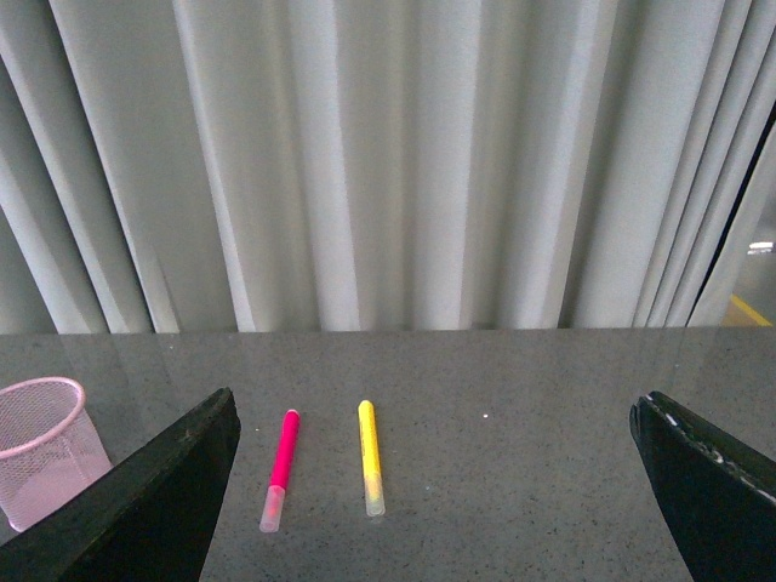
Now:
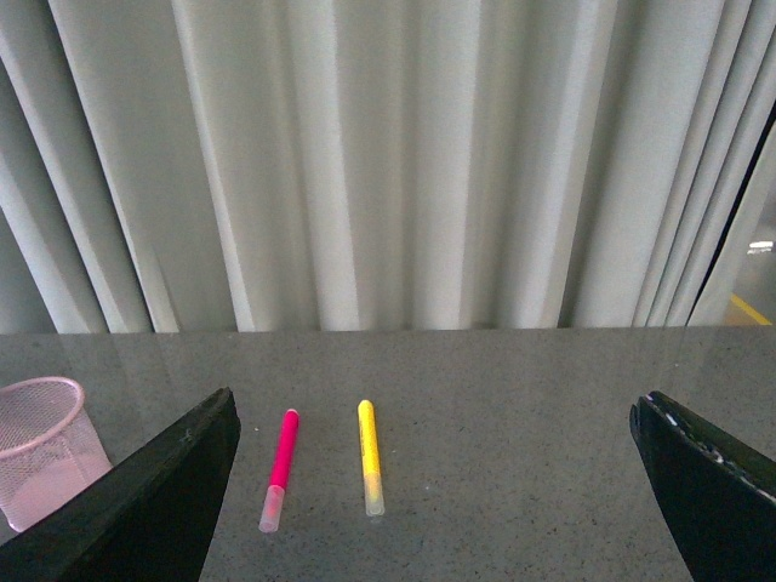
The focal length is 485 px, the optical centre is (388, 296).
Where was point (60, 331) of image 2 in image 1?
[60, 332]
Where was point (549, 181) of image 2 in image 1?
[550, 182]
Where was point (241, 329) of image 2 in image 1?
[242, 329]
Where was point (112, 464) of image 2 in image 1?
[112, 464]
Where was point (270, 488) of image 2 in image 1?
[271, 488]
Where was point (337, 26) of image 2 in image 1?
[338, 26]
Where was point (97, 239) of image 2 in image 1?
[98, 239]
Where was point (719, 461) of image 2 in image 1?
on the gripper
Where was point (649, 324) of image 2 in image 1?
[649, 325]
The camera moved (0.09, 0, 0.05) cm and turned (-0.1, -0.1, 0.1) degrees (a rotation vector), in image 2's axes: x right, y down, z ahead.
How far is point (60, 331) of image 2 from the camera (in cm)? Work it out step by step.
Match in image 1: (60, 332)
Lens distortion: small
With the camera's turn undone = (60, 332) rotated by (0.1, 0.1, -0.1) degrees = (61, 332)
Shift in x = 61 - 60 = 1 px, too small to triangulate
Estimated depth ~ 67.5 cm
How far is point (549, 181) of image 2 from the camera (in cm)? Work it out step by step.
Match in image 1: (550, 182)
Lens distortion: small
With the camera's turn undone = (550, 182) rotated by (0.1, 0.1, -0.1) degrees = (551, 181)
Shift in x = 551 - 549 = 2 px, too small to triangulate
Estimated depth ~ 56.6 cm
